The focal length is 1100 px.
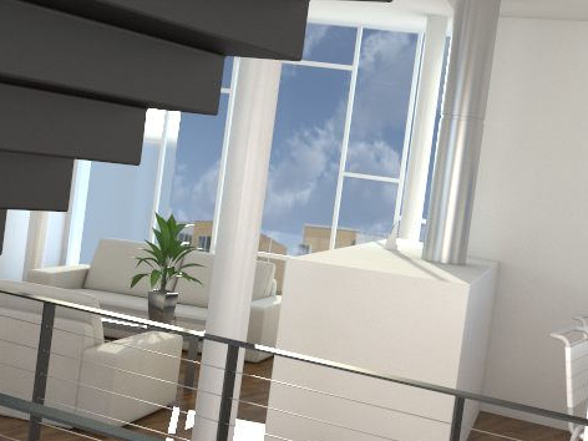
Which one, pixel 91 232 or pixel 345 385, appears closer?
pixel 345 385

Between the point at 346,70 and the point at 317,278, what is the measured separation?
4.73 meters

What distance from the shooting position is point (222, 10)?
2.58m

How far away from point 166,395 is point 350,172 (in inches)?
160

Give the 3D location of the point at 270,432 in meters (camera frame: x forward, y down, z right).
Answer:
(4.53, 0.87, -0.09)

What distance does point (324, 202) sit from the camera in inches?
355

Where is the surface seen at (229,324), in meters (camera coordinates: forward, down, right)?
(3.83, 0.36, -0.22)

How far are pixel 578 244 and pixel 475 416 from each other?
107 cm

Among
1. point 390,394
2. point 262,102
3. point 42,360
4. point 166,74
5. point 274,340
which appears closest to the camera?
point 166,74

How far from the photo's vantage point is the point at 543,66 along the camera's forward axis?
6015 mm

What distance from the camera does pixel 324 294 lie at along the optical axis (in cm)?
447

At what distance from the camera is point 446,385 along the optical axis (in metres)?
4.35

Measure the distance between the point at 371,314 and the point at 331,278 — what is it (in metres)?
0.22

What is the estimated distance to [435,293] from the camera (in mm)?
4357

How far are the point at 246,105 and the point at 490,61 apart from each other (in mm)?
1968

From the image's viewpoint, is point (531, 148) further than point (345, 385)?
Yes

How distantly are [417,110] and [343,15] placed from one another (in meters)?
1.09

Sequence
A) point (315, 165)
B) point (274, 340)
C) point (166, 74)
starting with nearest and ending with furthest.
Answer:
point (166, 74)
point (274, 340)
point (315, 165)

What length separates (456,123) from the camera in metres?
5.34

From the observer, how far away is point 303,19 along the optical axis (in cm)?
289

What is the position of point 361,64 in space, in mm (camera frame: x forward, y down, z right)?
(8932, -1269, 552)

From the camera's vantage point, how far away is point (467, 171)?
17.6 feet

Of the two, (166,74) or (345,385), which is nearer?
(166,74)
